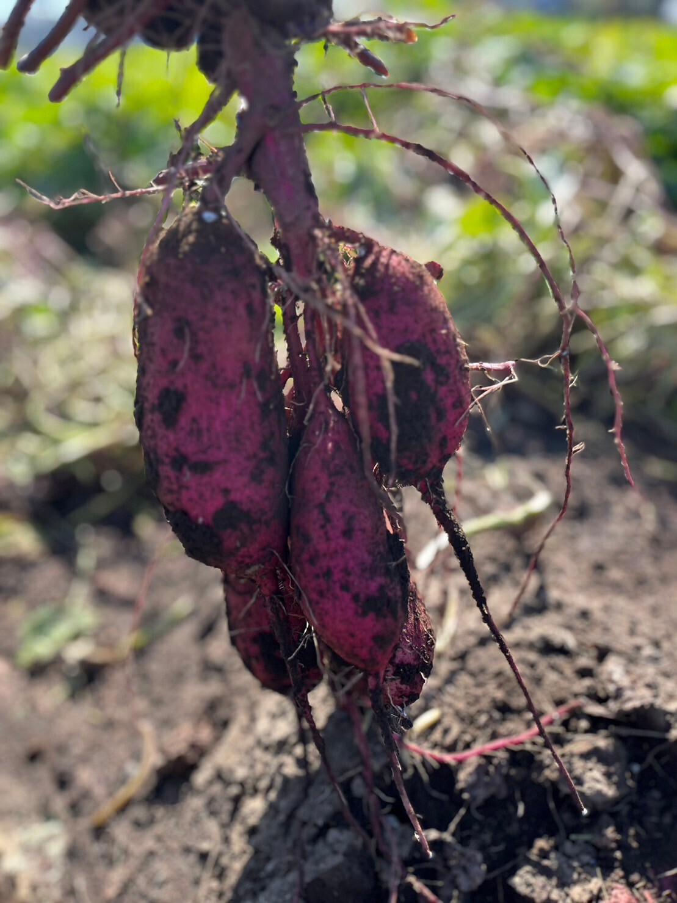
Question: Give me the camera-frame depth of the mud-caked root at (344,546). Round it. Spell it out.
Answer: Fifty-three centimetres

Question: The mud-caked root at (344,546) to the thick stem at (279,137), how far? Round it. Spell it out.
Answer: Eighteen centimetres

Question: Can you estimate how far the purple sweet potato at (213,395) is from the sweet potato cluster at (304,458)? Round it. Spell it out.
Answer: Six centimetres

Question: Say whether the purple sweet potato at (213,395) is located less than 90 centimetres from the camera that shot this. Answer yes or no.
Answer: Yes

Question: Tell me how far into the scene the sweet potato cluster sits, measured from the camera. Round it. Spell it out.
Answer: Fifty-four centimetres

